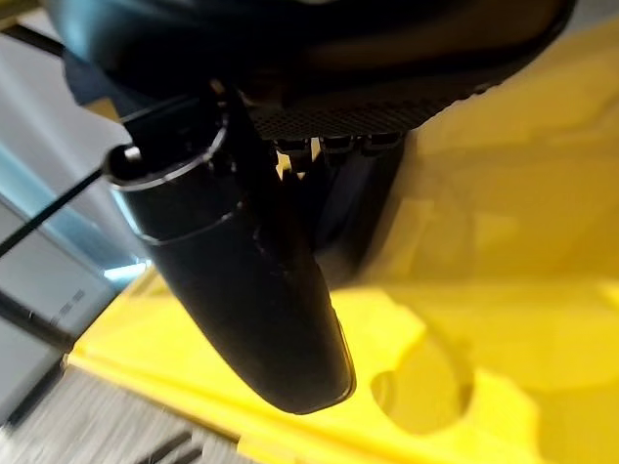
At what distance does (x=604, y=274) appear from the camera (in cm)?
15.0

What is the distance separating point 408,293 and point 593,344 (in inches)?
3.80

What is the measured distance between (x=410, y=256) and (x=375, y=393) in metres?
0.106

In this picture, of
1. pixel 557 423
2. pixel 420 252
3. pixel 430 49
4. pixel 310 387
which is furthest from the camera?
pixel 420 252

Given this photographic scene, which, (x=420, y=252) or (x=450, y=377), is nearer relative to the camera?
(x=450, y=377)

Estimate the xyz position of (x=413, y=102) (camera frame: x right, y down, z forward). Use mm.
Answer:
(22, -28, 65)

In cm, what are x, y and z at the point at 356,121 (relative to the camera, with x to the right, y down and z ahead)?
(1.1, -2.7, 7.3)

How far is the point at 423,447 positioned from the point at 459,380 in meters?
0.037

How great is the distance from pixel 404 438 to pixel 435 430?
0.052 feet

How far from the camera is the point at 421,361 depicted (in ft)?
0.553

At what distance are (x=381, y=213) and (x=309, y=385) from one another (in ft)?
0.740

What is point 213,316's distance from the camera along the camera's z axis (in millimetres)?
63

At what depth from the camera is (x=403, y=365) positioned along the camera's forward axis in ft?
0.566

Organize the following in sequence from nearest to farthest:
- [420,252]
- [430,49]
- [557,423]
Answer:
[430,49] < [557,423] < [420,252]

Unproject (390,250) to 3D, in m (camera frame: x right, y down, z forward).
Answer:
(0.068, 0.015, 0.248)

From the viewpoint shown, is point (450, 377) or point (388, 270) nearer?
point (450, 377)

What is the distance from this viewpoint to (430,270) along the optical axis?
0.699 feet

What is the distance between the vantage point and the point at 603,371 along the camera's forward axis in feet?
0.402

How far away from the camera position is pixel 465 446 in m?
0.129

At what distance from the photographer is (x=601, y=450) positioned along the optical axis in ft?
0.345

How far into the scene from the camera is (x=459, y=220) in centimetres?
23.2

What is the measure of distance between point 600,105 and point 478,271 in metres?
0.176

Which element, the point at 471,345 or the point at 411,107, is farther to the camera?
the point at 471,345
